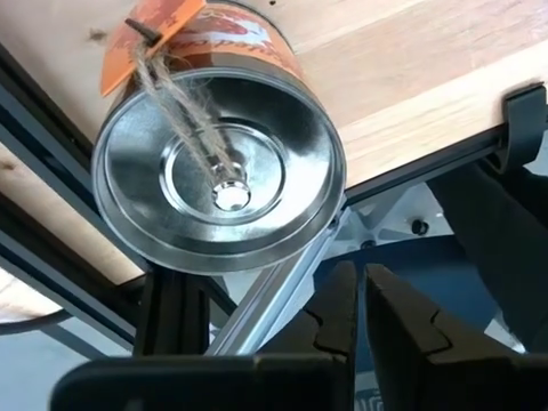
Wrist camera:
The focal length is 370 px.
you need to point at the orange tag - up or down in your camera picture?
Answer: up
Along the approach axis only, how far from the fingertips to the orange tag?
Answer: 1.4 cm
The orange tag sits on which side of the fingers, left or right?
Answer: left
